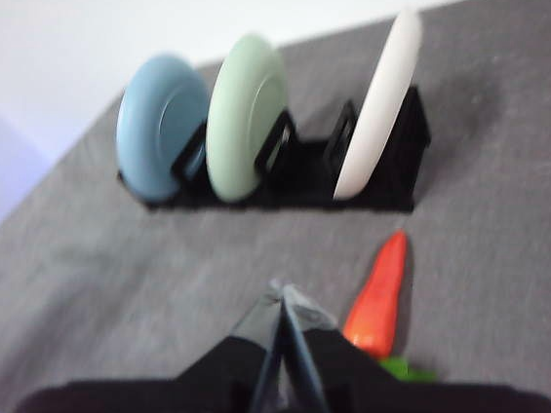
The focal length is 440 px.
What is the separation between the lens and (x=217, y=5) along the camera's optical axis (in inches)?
34.08

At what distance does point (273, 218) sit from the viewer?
0.548 m

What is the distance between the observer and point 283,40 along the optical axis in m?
0.878

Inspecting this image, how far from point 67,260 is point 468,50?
25.94 inches

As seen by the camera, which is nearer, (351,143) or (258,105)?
(351,143)

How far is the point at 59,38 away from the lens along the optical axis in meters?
1.048

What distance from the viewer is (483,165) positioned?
1.513ft

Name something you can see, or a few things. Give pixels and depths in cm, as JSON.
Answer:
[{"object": "green plate", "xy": [248, 114], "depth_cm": 46.3}, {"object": "carrot", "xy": [378, 295], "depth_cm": 37.7}]

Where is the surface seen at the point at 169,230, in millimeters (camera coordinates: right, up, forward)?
(-150, -34, 624)

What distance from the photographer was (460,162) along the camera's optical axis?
0.477 metres

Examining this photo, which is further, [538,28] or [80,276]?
[80,276]

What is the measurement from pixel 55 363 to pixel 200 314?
0.654 ft

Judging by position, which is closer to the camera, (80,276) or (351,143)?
(351,143)

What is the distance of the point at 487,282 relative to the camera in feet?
1.228

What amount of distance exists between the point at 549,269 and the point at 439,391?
365mm

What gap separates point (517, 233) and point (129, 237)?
50.7 cm

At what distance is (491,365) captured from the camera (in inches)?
12.98

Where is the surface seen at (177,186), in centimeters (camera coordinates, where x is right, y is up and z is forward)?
(-13.5, 2.8, 61.0)
